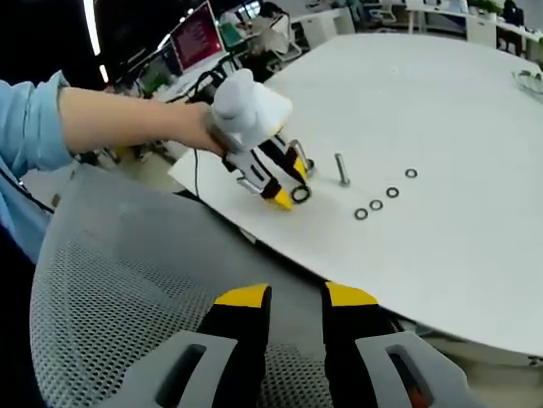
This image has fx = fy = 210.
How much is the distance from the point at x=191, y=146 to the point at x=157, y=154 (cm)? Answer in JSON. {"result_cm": 363.1}
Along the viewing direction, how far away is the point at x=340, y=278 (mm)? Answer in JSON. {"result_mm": 232}
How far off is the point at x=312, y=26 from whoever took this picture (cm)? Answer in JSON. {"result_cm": 251.6}
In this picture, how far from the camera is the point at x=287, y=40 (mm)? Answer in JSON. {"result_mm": 1991}
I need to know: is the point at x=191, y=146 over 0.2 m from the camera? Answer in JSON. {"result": true}
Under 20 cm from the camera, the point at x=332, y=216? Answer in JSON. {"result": false}
